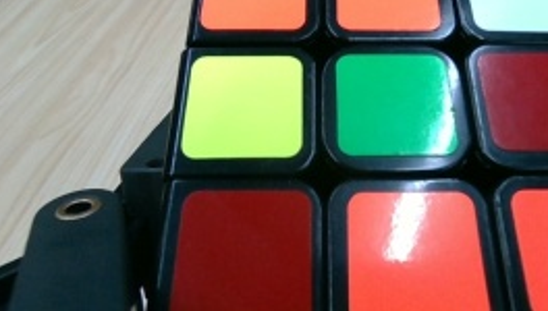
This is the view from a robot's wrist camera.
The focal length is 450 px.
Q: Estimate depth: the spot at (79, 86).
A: Depth: 30.1 centimeters.
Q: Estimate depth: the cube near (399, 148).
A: Depth: 6.9 centimeters.
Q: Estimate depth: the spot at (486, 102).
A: Depth: 7.0 centimeters.
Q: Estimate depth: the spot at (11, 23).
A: Depth: 35.9 centimeters.
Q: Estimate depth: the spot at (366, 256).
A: Depth: 6.3 centimeters.
